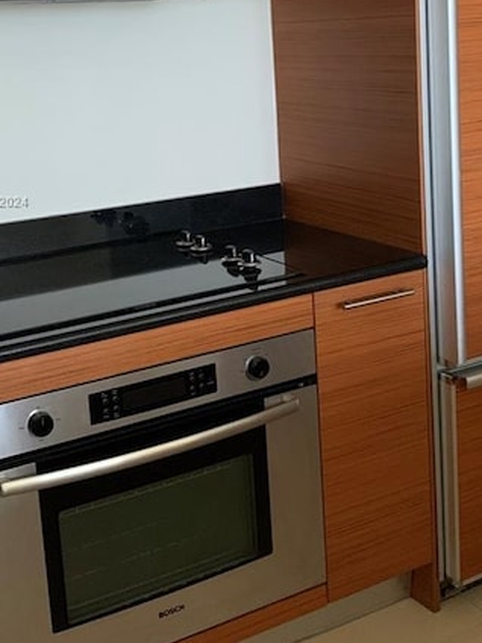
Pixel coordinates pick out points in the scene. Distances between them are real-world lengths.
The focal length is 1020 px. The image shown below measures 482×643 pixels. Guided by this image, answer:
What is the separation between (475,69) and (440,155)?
0.20 metres

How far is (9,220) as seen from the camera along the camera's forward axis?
2.41 meters

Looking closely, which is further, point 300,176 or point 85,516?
point 300,176

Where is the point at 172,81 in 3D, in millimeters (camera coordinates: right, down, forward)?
(-176, -607, 2538)

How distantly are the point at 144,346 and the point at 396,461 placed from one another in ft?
2.32

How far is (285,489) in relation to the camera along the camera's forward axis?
220cm

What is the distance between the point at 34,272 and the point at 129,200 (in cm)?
34

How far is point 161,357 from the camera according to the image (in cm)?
199

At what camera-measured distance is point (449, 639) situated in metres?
2.38

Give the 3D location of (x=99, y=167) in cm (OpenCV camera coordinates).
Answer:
(-35, -38, 250)

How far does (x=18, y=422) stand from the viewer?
73.9 inches

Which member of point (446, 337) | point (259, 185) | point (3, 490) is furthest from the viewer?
point (259, 185)

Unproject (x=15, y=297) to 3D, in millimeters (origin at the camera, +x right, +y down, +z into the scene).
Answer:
(-464, -52, 2152)

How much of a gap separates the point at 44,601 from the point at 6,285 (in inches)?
26.1

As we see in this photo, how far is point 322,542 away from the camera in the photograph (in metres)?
2.29

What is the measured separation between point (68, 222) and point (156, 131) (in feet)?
1.05

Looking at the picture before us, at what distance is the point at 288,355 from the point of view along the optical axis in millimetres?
2132

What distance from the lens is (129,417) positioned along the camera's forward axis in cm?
199

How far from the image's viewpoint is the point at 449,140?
7.04 ft

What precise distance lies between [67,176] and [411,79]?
34.2 inches

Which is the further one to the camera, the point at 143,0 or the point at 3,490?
the point at 143,0

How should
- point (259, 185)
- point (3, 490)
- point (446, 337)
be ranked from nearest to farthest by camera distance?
point (3, 490), point (446, 337), point (259, 185)

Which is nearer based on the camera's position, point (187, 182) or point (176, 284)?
point (176, 284)
